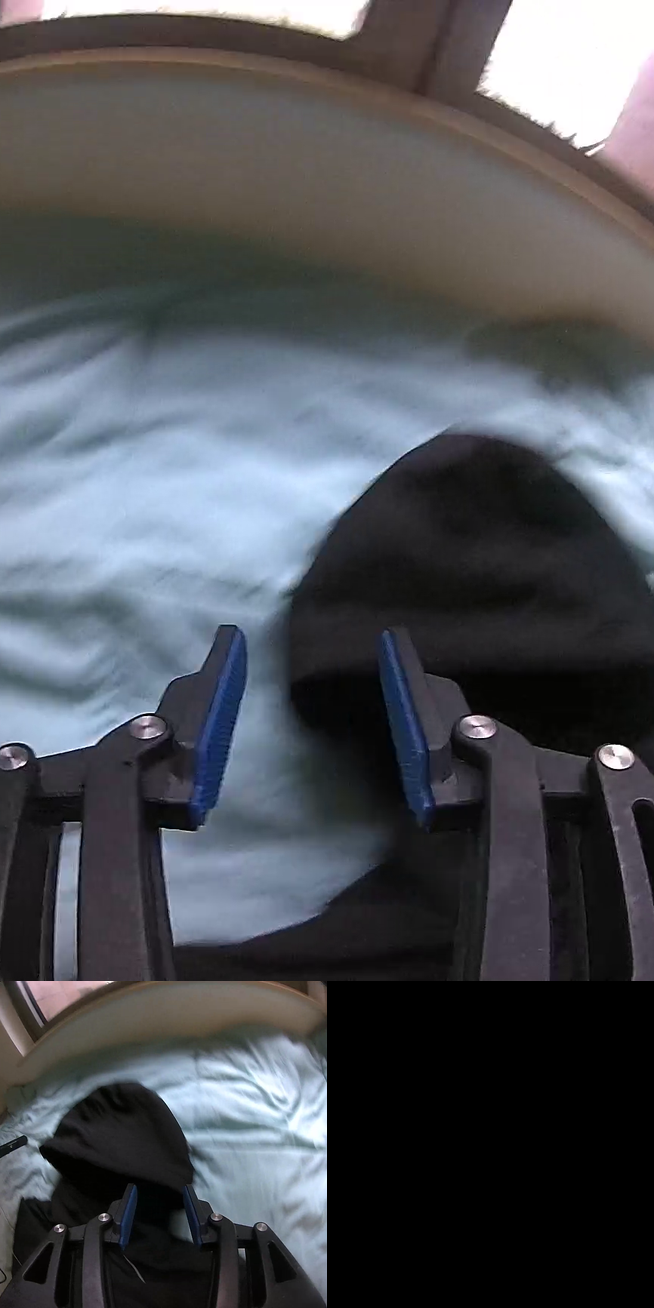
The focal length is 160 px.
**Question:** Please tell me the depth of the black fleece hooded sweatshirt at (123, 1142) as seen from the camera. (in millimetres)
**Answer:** 194 mm

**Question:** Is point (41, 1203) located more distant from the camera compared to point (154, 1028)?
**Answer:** no

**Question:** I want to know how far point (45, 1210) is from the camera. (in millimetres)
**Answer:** 216 mm

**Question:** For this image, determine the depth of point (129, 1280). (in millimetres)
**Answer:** 139 mm

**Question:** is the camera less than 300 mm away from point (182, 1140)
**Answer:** yes

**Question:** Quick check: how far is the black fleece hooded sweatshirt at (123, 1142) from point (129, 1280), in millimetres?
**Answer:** 187 mm

